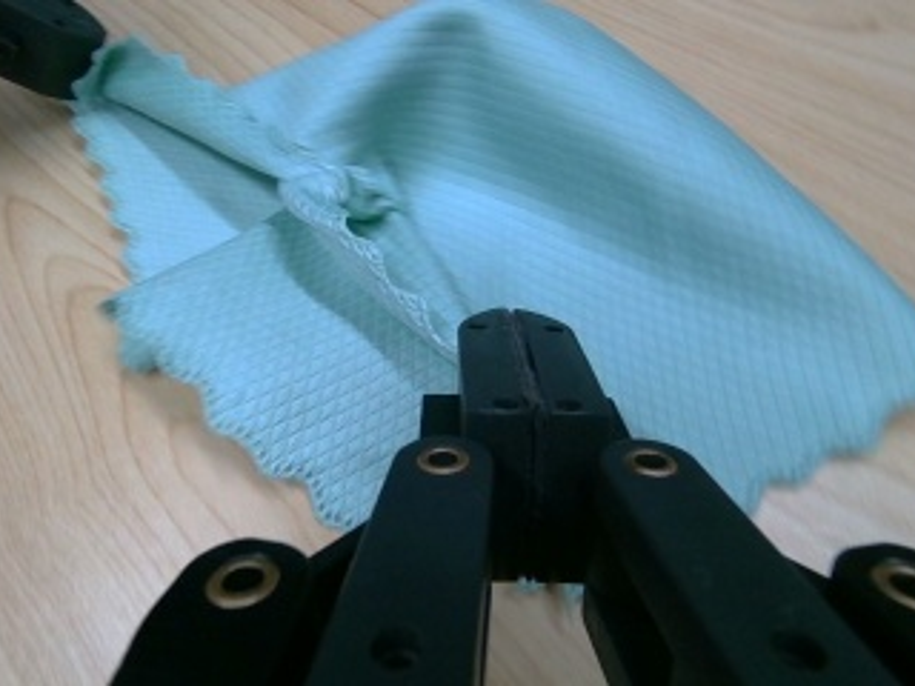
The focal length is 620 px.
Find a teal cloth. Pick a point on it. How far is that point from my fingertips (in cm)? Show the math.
Where the fingertips would meet: pixel (508, 379), depth ~ 11.2 cm
Teal cloth: pixel (467, 167), depth ~ 15.5 cm
Ahead = object depth - fingertip depth = 15.5 - 11.2 = 4.3 cm
Right of the fingertips ~ -0.7 cm
Down from the fingertips ~ -5.0 cm
Straight-line distance = sqrt(ahead**2 + right**2 + down**2) = sqrt(4.3**2 + (-0.7)**2 + (-5.0)**2) = 6.6 cm
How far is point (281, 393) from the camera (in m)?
0.118
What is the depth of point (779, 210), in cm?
12.3
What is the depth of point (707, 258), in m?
0.126
